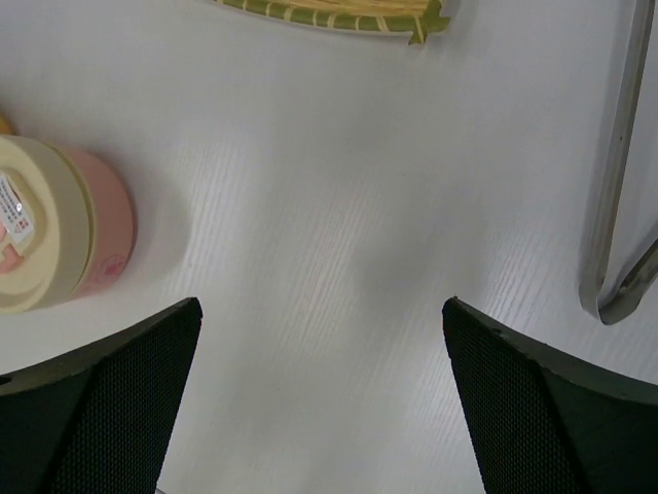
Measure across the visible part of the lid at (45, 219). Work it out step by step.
Physical span ≈ 10.2 cm
Opposite edges: (45, 145), (45, 306)
Span in pixels = 306 − 145 = 161 px
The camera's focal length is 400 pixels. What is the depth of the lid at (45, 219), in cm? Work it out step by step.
Distance from the camera = focal length × physical span / span in pixels = 400 × 10.2 / 161 = 25.3 cm
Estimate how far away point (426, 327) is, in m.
0.247
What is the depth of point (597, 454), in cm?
6.5
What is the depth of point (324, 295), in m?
0.263
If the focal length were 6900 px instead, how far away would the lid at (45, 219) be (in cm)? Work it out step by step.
Distance from the camera = focal length × physical span / span in pixels = 6900 × 10.2 / 161 = 437.1 cm
